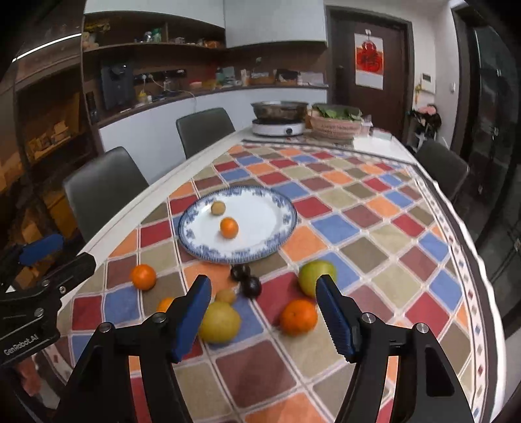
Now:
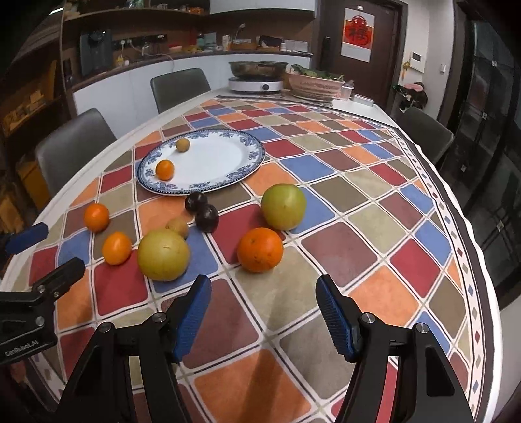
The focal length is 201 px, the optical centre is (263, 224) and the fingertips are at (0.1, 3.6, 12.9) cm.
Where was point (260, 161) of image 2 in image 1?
[293, 226]
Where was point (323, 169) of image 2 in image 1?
[350, 230]
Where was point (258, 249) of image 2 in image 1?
[298, 320]
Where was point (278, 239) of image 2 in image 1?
[314, 309]
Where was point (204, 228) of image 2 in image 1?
[249, 295]
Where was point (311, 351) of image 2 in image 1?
[338, 394]
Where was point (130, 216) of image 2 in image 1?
[177, 278]
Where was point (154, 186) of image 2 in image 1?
[197, 251]
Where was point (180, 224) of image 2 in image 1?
[229, 295]
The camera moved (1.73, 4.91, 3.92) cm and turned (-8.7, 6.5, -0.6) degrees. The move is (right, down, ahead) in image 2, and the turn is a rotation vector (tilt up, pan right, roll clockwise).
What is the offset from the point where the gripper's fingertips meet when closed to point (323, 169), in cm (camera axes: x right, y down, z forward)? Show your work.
Match in image 1: (350, 230)
Lens distortion: too large to triangulate
Estimated depth ≈ 31.5 cm
Right of the camera ≈ 10.0 cm
Down from the camera ≈ -9.0 cm
From the fingertips = (right, down, depth) − fingertips = (10.0, -9.0, 31.5) − (0.1, 3.6, 12.9) = (9.9, -12.6, 18.6) cm
Between the fingers? no
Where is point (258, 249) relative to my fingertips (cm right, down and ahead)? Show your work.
Match in image 1: (298, 320)
Lens distortion: too large to triangulate
Estimated depth ≈ 16.6 cm
Right of the camera = (x − centre x) × depth ÷ focal length = (258 − 263) × 16.6 ÷ 201 = -0.4 cm
Down from the camera = (y − centre y) × depth ÷ focal length = (249 − 224) × 16.6 ÷ 201 = 2.1 cm
From the fingertips = (right, down, depth) − fingertips = (-0.4, 2.1, 16.6) − (0.1, 3.6, 12.9) = (-0.5, -1.5, 3.7) cm
Between the fingers? no
